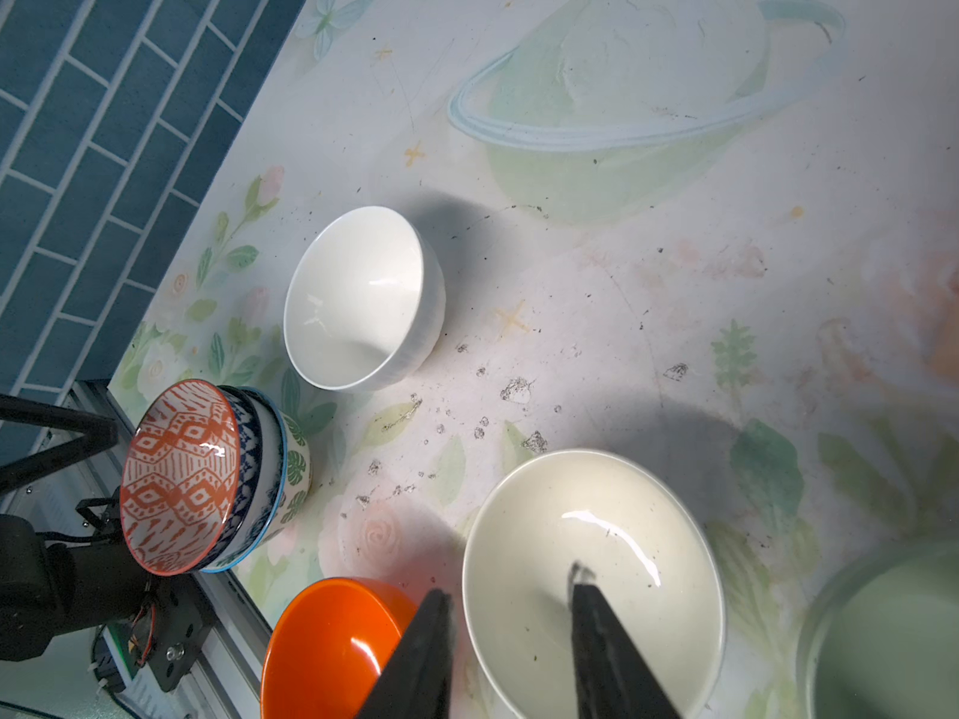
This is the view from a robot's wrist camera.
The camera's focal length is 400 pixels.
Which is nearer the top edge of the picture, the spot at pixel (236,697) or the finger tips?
the finger tips

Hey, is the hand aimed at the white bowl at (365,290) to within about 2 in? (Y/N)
N

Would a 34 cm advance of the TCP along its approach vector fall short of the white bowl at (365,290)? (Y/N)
N

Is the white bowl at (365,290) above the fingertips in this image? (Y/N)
Y

